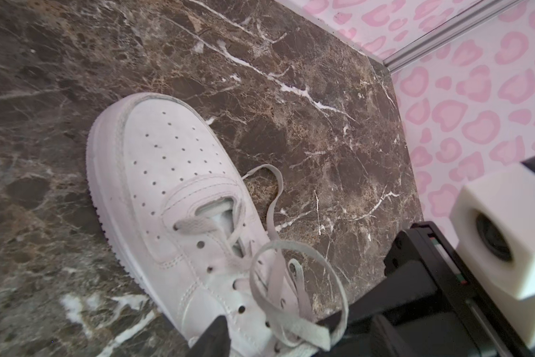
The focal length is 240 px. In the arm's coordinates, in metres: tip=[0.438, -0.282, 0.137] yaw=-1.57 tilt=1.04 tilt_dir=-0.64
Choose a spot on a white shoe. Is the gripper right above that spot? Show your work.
White shoe: at (187, 237)
Spot straight below the gripper: (238, 318)
Gap right in the image ≈ -0.022 m
Gap up in the image ≈ 0.037 m
Image right, in the arm's axes = (cos(yaw), sin(yaw)) = (cos(-1.57), sin(-1.57)) = (0.001, -1.000)
Image up, in the arm's axes = (-sin(yaw), cos(yaw)) = (1.000, 0.001)
Move = gap right · image right + gap up · image up = -0.022 · (0.001, -1.000) + 0.037 · (1.000, 0.001) = (0.037, 0.022) m
New position = tip + move = (0.438, -0.282) + (0.037, 0.022) = (0.475, -0.260) m
Distance to move = √(0.037² + 0.022²) = 0.043 m
Lined up (within 0.02 m)? 0.043 ≥ 0.02, so no
